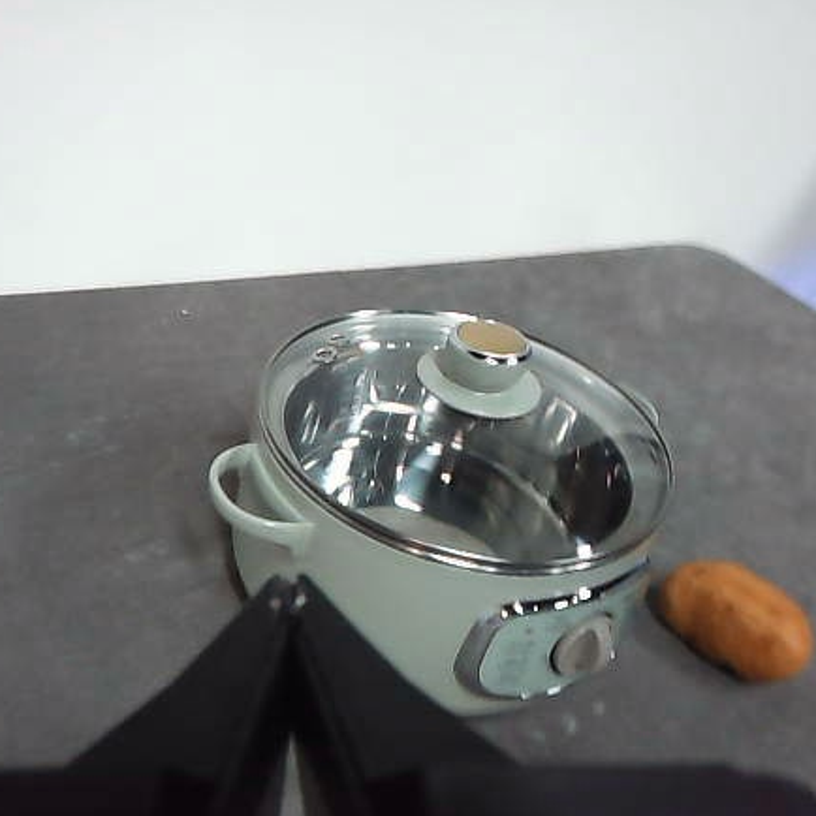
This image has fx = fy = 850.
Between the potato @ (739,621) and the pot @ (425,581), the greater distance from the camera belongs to the potato.
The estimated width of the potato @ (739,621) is 62 millimetres.
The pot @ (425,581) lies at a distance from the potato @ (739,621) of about 255 millimetres.
